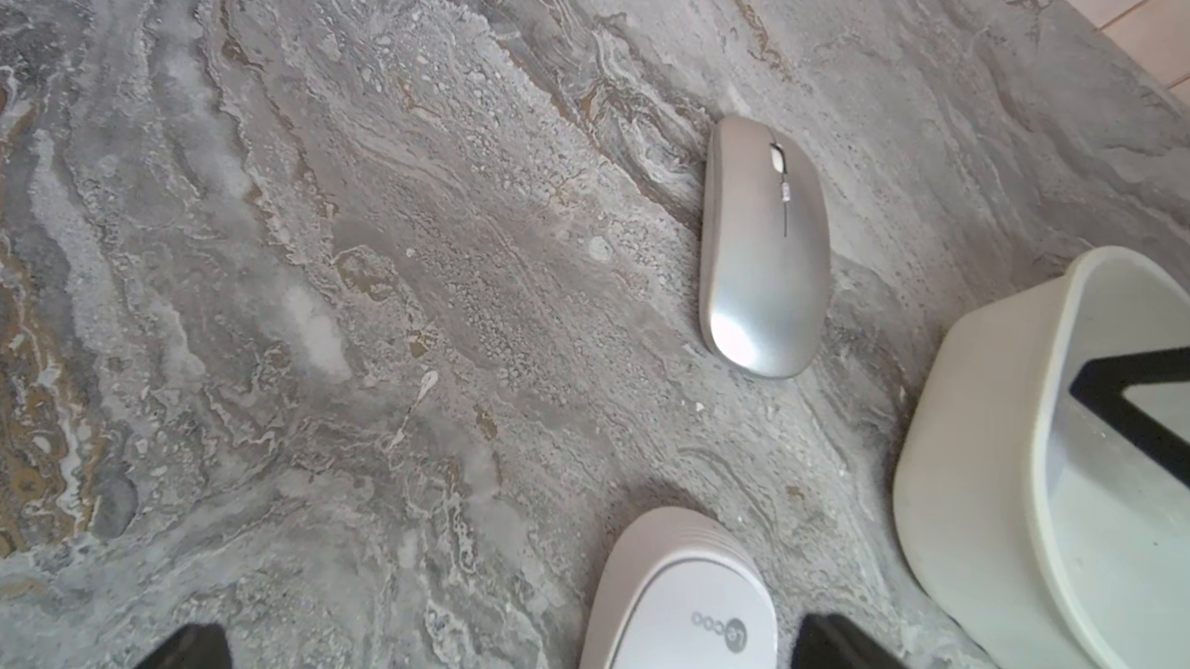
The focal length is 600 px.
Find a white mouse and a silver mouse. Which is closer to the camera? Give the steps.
White mouse: pixel (679, 656), depth ≈ 17.5 cm
Silver mouse: pixel (768, 232), depth ≈ 24.1 cm
Depths: 17.5 < 24.1
Answer: white mouse
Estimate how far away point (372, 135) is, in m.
0.221
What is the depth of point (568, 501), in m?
0.207
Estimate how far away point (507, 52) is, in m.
0.252
